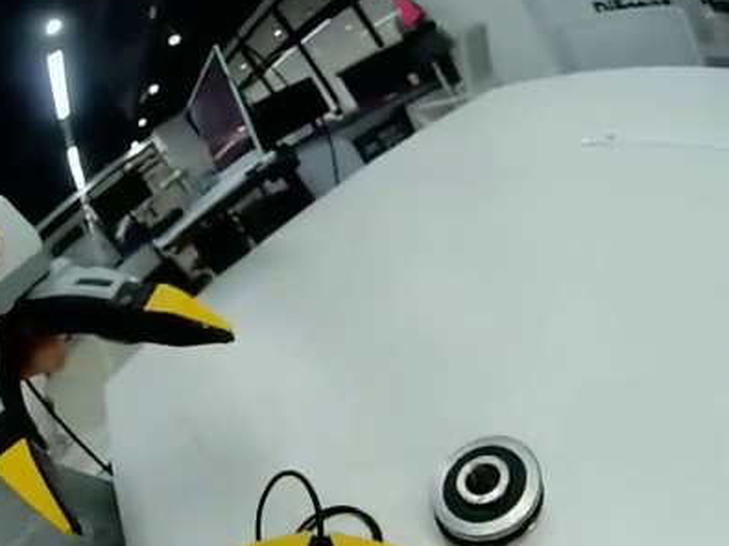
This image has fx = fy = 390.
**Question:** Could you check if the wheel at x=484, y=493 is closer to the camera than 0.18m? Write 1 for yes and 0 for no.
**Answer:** 1

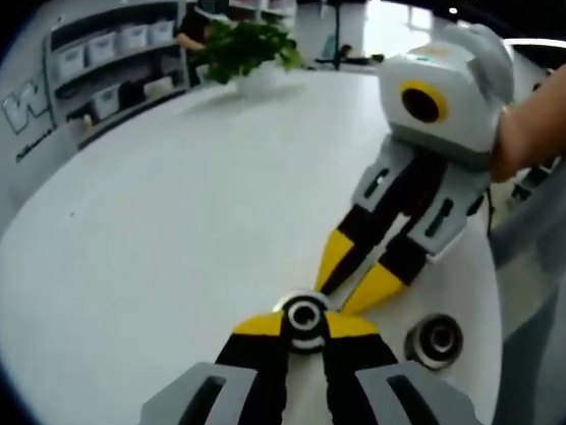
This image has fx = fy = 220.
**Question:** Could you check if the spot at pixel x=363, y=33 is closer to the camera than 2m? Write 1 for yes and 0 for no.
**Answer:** 0

